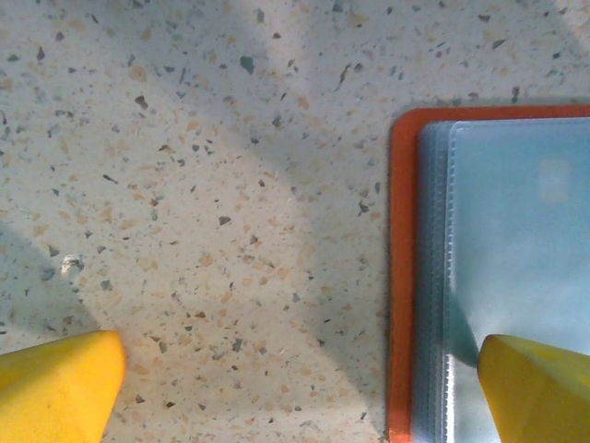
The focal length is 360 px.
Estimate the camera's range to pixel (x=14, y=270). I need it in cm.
9.1

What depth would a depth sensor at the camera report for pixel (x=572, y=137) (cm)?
8.9

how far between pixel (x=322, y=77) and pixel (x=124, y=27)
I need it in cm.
5.0

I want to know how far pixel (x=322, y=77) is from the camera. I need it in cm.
9.2

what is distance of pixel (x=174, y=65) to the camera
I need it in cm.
8.8

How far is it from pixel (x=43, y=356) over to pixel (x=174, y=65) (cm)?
7.2

